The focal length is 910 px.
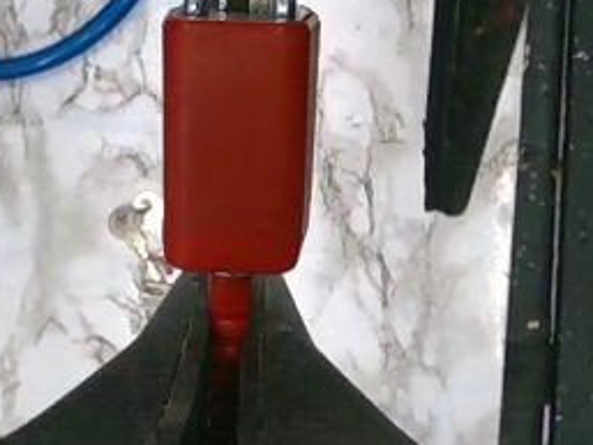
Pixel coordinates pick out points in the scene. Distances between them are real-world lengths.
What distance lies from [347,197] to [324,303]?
0.060 metres

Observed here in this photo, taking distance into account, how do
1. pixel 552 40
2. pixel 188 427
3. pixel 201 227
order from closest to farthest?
pixel 188 427
pixel 201 227
pixel 552 40

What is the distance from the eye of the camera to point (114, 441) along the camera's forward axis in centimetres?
8.0

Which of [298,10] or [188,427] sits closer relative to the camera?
[188,427]

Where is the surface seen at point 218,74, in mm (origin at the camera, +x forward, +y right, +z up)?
(102, -9, 17)

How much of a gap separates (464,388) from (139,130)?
0.228 meters

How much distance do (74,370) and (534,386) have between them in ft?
0.837

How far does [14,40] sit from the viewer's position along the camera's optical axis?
48.4 centimetres

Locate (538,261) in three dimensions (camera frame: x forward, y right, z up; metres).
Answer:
(0.500, 0.132, -0.021)

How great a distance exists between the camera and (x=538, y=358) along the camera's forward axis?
0.507 m

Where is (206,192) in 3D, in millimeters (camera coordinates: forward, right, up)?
(106, -11, 4)

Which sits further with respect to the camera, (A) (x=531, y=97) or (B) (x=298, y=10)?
(A) (x=531, y=97)

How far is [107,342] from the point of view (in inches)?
19.81

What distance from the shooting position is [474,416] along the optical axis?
1.660 ft

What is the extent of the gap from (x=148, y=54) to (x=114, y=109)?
35 mm

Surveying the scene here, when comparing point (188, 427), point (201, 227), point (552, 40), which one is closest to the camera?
point (188, 427)

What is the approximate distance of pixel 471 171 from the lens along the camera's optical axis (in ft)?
0.349

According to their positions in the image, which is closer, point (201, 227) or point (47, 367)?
point (201, 227)

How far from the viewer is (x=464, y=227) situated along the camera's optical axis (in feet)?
1.618

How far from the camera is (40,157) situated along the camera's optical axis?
49.1 cm

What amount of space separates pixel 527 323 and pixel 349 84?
0.539ft

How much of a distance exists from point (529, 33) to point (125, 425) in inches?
17.29

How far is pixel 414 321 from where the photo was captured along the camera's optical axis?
50.0cm
